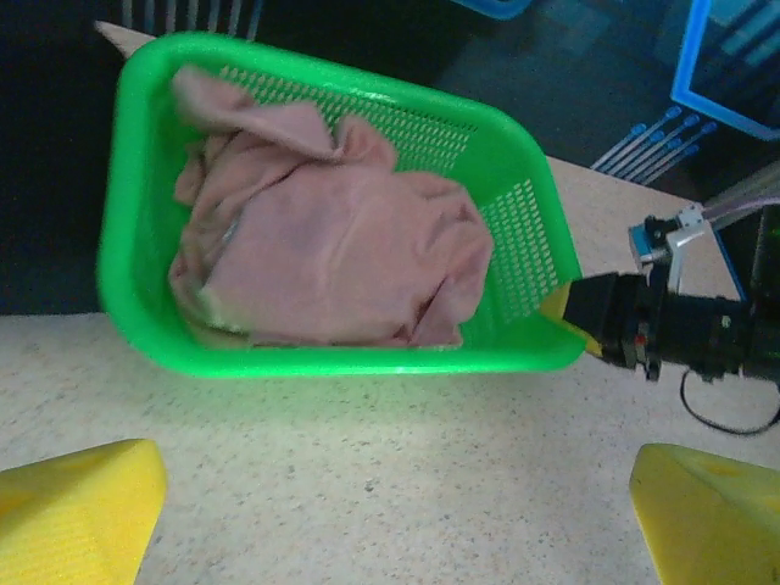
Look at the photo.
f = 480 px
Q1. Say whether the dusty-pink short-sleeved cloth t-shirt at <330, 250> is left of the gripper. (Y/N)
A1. Y

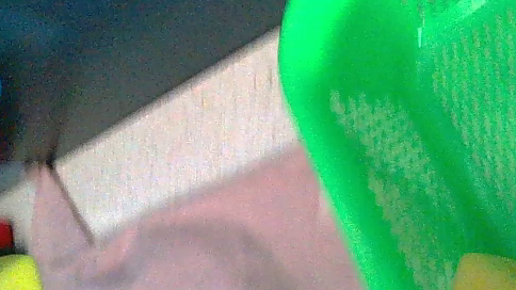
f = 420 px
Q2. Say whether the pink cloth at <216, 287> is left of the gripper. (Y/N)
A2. Y

